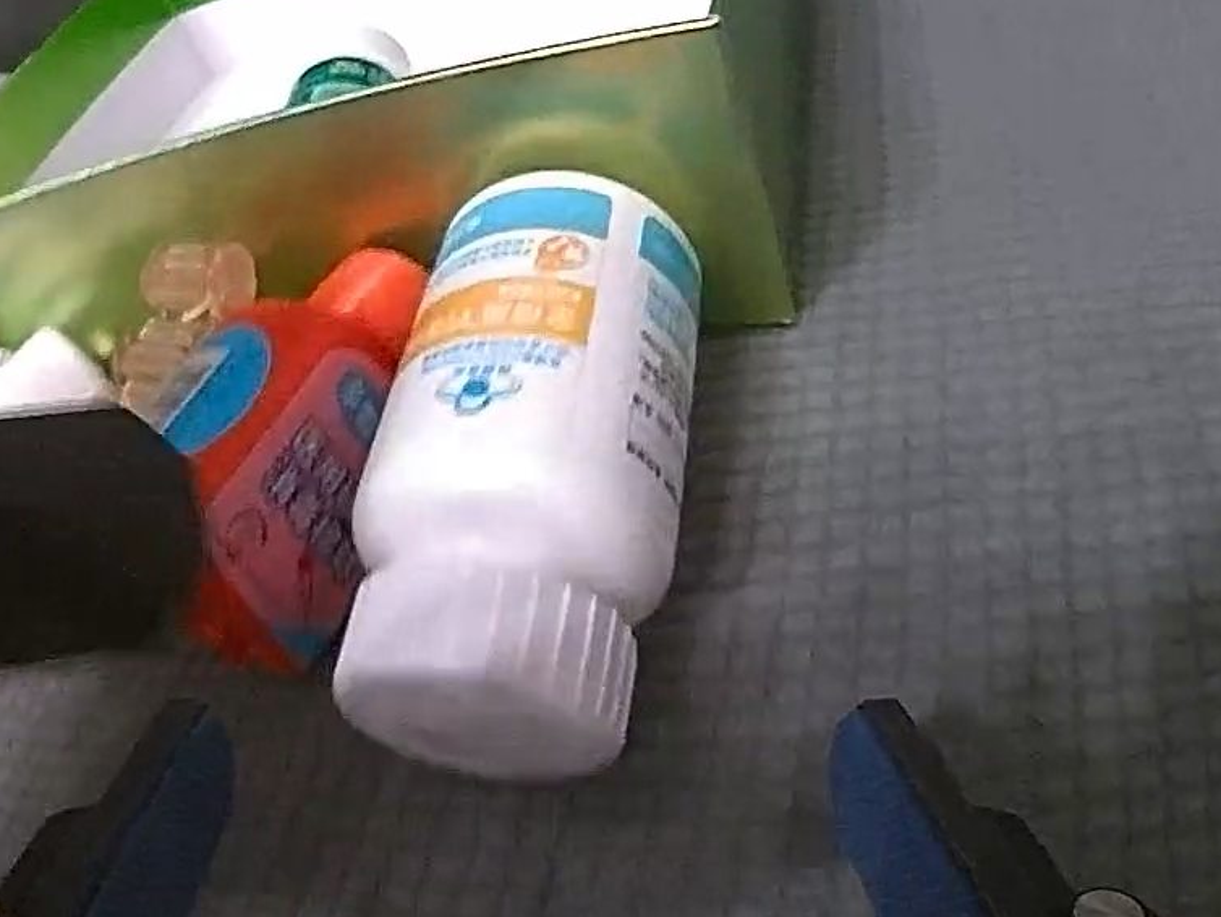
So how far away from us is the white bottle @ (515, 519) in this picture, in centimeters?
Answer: 13.2
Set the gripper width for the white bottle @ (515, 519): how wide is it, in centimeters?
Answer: 4.6
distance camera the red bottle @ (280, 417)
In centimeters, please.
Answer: 16.5
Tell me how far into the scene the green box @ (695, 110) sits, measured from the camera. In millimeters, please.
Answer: 160
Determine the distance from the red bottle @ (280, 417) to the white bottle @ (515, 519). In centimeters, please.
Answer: 5.3
